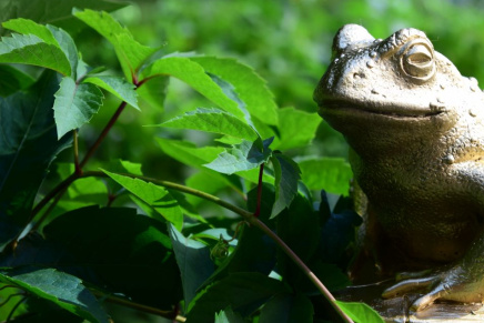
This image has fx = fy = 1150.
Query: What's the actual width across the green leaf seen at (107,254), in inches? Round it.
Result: 2 in
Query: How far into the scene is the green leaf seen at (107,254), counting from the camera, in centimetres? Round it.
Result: 72 cm
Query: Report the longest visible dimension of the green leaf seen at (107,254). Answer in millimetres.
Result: 100 mm
